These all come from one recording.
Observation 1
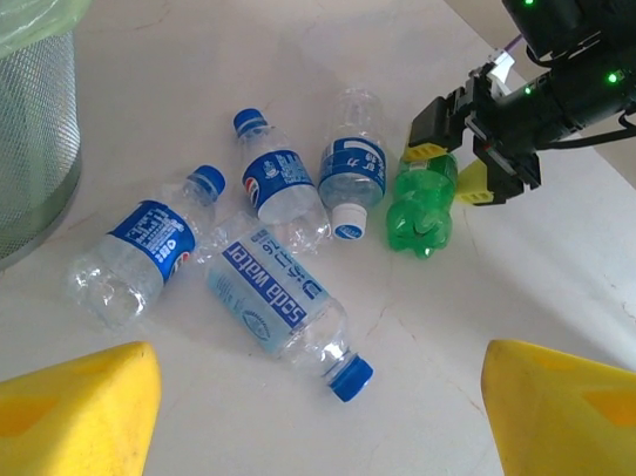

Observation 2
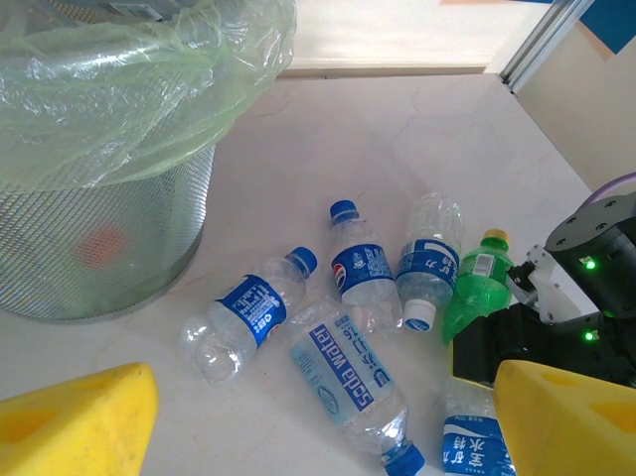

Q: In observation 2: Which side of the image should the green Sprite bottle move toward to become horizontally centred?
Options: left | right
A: left
